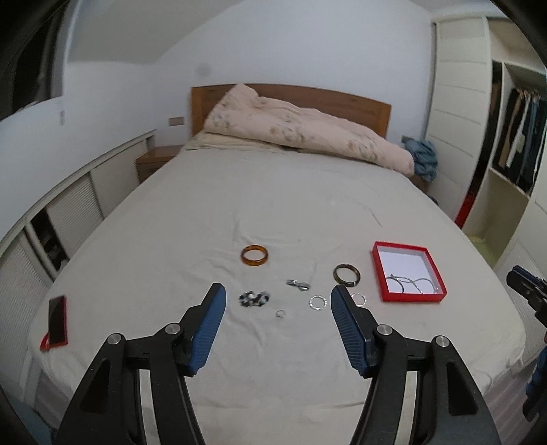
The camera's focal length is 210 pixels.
Q1. Can you tell if point <290, 160> is closer to the camera than point <315, 331>?
A1. No

Q2. the depth at the red box?
A2. 44.9 cm

Q3. Point to the bed sheet.
A3. <274, 205>

Q4. Is point <162, 342> or point <149, 295> the nearer one?
A4. Point <162, 342>

